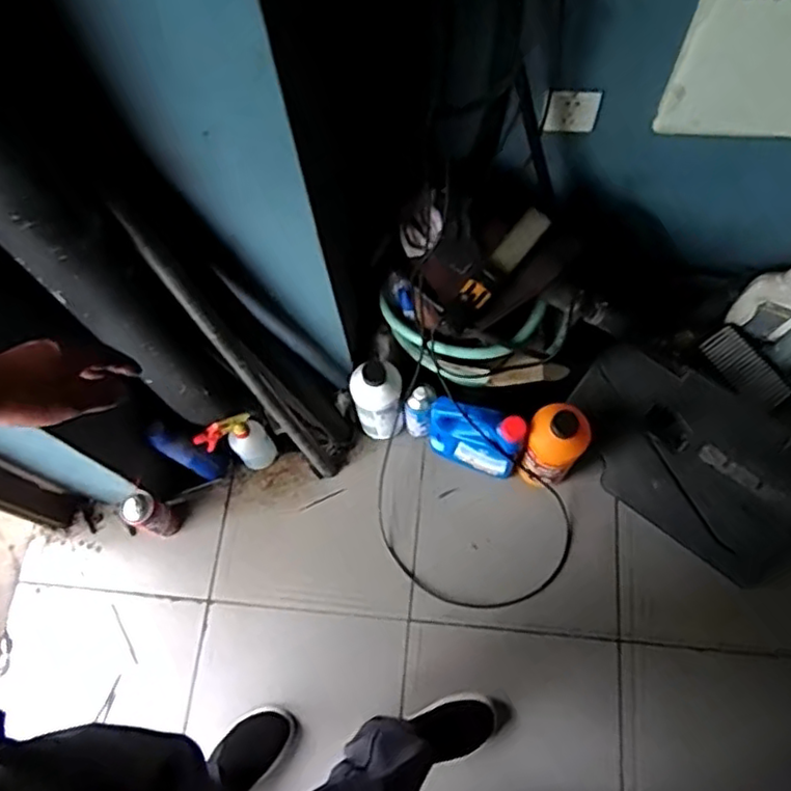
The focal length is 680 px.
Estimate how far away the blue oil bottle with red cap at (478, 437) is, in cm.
134.9
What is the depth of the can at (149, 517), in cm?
136.5
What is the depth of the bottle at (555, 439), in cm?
130.6
